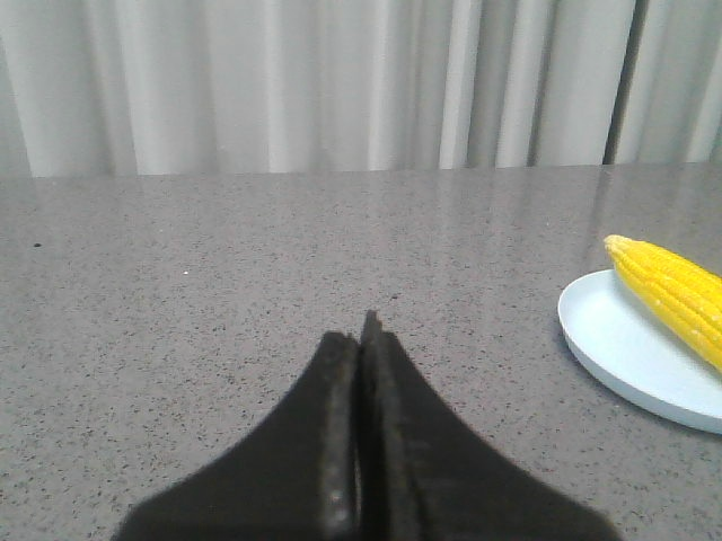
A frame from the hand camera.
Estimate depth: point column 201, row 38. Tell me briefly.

Approximately 69.3 cm.

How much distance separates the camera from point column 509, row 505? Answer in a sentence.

I'd say 6.2 cm.

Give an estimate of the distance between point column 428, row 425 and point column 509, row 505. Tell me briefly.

About 2.0 cm apart.

